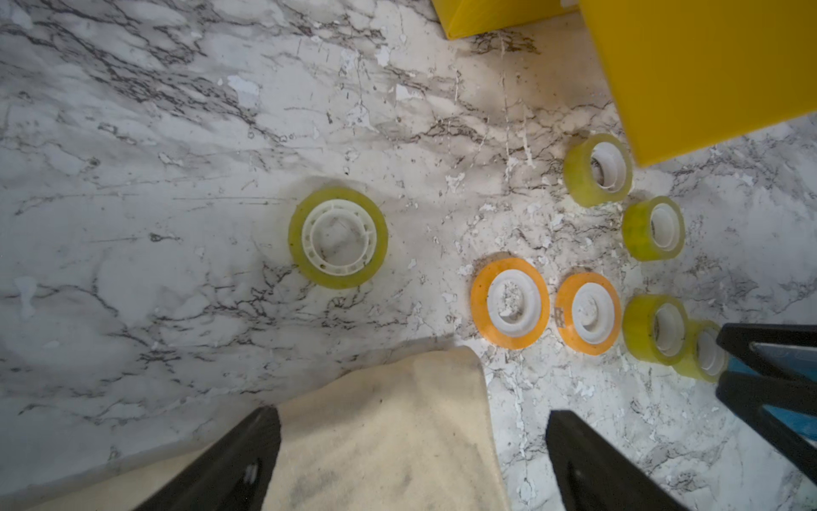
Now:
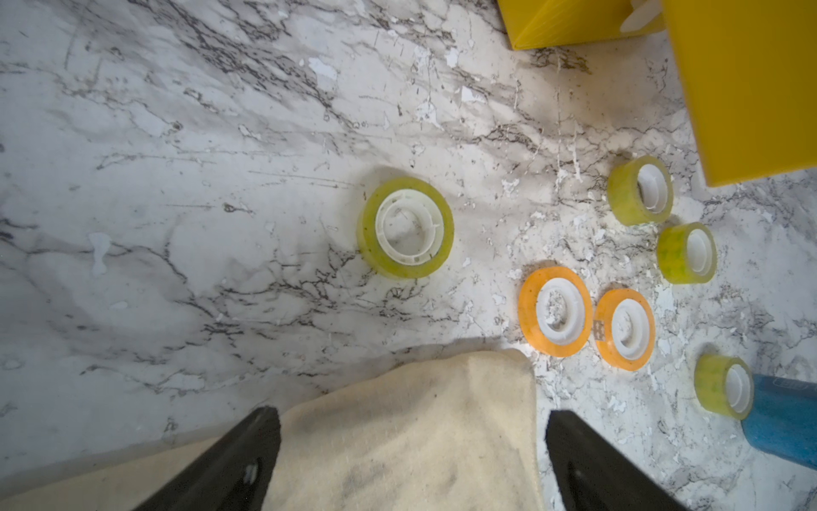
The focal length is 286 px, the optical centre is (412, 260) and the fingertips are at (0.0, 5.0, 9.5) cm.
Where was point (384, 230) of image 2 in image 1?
[315, 243]
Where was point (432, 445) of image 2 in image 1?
[383, 448]
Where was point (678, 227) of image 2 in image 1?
[643, 202]
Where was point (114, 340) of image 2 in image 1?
[49, 378]
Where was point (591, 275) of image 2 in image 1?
[550, 262]
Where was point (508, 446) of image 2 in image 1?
[464, 442]
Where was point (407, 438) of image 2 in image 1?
[355, 445]
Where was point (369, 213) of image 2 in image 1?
[295, 228]
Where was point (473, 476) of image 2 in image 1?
[429, 475]
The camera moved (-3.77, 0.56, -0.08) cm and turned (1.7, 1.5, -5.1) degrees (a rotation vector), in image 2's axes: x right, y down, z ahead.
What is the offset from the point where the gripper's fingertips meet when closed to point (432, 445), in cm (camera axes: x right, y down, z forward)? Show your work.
Match in image 1: (383, 448)
Lens distortion: small
Without the rotation = (383, 448) rotated by (-1.7, -1.5, 5.1) degrees = (357, 457)
Disparity in x = 357 − 432 = -75 px
Pixels from centre = 357 − 412 = -55 px
Depth = (focal length × move right − pixels from centre × move ahead) / disparity = (286 × (-3.77) − (-55) × (-0.08)) / (-75) = (-1078.22 − 4.4) / (-75) = -1082.62 / (-75) = 14.4 cm
Right of the camera ≈ 1.0 cm
Down from the camera ≈ 8.7 cm
From the fingertips = (right, down, depth) − fingertips = (1.0, 8.7, 14.4) − (0.0, 5.0, 9.5) = (1.0, 3.7, 4.9) cm
If I closed now, would that point be between the fingertips? no
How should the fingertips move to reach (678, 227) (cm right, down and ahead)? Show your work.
Match in image 1: (643, 202)
Lens distortion: small
Without the rotation = (643, 202) rotated by (-1.7, -1.5, 5.1) degrees = (634, 232)
Disparity in x = 634 − 678 = -44 px
Pixels from centre = 634 − 412 = 222 px
Depth = (focal length × move right − pixels from centre × move ahead) / disparity = (286 × (-3.77) − 222 × (-0.08)) / (-44) = (-1078.22 − (-17.76)) / (-44) = -1060.46 / (-44) = 24.1 cm
Right of the camera = (x − centre x) × depth / focal length = (678 − 412) × 24.1 / 286 = 22.4 cm
Down from the camera = (y − centre y) × depth / focal length = (227 − 260) × 24.1 / 286 = -2.8 cm
From the fingertips = (right, down, depth) − fingertips = (22.4, -2.8, 24.1) − (0.0, 5.0, 9.5) = (22.4, -7.8, 14.6) cm
If I closed now, would that point be between the fingertips? no
